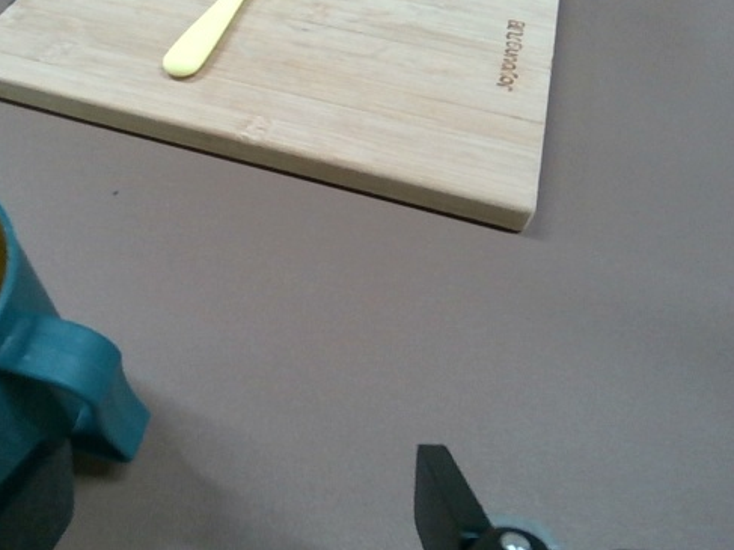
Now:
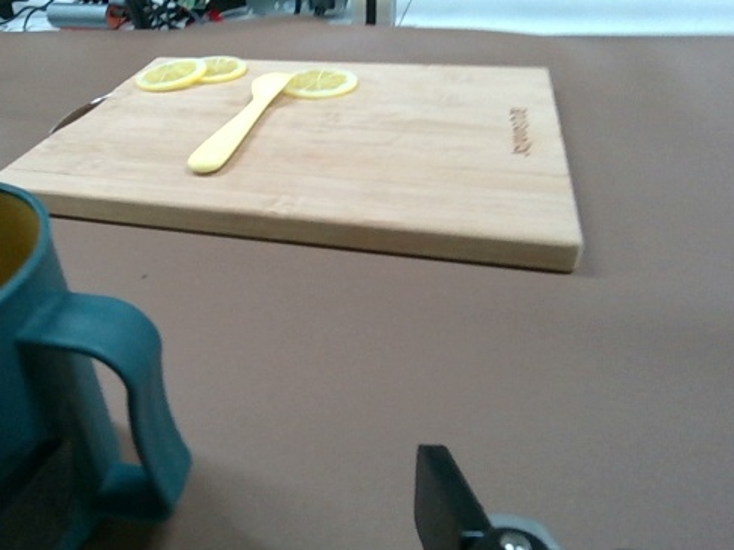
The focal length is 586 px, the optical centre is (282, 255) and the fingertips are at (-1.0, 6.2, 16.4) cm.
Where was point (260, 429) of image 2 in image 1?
[216, 371]
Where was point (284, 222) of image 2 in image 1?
[255, 148]
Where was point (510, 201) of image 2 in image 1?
[479, 149]
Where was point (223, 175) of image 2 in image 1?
[199, 81]
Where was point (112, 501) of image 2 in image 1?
[83, 441]
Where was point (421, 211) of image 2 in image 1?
[390, 153]
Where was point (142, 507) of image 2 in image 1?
[107, 449]
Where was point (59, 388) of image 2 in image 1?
[34, 390]
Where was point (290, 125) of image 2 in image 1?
[274, 17]
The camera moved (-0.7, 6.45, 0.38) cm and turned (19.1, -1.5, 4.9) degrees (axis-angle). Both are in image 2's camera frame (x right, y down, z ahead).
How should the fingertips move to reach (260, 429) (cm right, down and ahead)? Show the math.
Same point in image 1: (216, 371)
Lens distortion: small
Corrected for the turn = (216, 371) rotated by (-19.1, 1.5, -4.9) degrees = (244, 602)
Disparity in y = 602 - 429 = 173 px
Pixels from centre = 602 - 255 = 347 px
Depth = (focal length * move down - pixels from centre * move ahead) / disparity = (586 * 6.45 - 347 * 0.38) / 173 = (3779.7 - 131.86) / 173 = 3647.84 / 173 = 21.1 cm
Right of the camera = (x - centre x) * depth / focal length = (260 - 282) * 21.1 / 586 = -0.8 cm
Down from the camera = (y - centre y) * depth / focal length = (429 - 255) * 21.1 / 586 = 6.3 cm
From the fingertips = (right, down, depth) - fingertips = (-0.8, 6.3, 21.1) - (-1.0, 6.2, 16.4) = (0.2, 0.1, 4.7) cm
Between the fingers? no
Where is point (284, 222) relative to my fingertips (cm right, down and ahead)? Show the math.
Same point in image 1: (255, 148)
Lens distortion: small
Corrected for the turn = (255, 148) rotated by (-19.1, 1.5, -4.9) degrees = (270, 347)
Disparity in y = 347 - 222 = 125 px
Pixels from centre = 347 - 255 = 92 px
Depth = (focal length * move down - pixels from centre * move ahead) / disparity = (586 * 6.45 - 92 * 0.38) / 125 = (3779.7 - 34.96) / 125 = 3744.74 / 125 = 30.0 cm
Right of the camera = (x - centre x) * depth / focal length = (284 - 282) * 30.0 / 586 = 0.1 cm
Down from the camera = (y - centre y) * depth / focal length = (222 - 255) * 30.0 / 586 = -1.7 cm
From the fingertips = (right, down, depth) - fingertips = (0.1, -1.7, 30.0) - (-1.0, 6.2, 16.4) = (1.1, -7.9, 13.6) cm
Between the fingers? no
